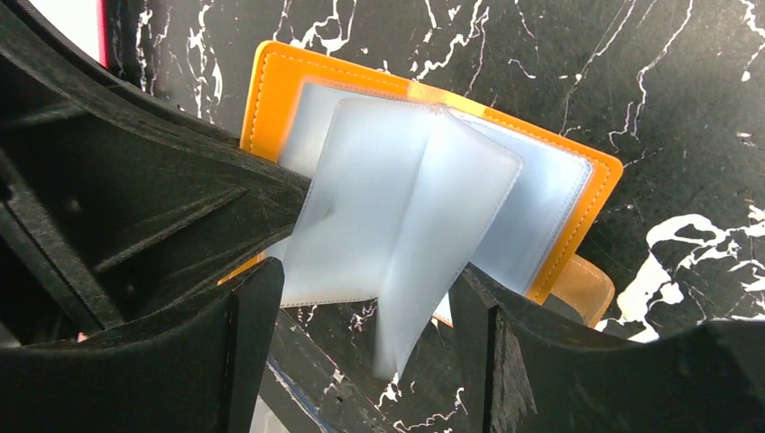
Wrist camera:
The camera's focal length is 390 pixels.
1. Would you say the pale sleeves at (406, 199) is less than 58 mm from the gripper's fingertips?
Yes
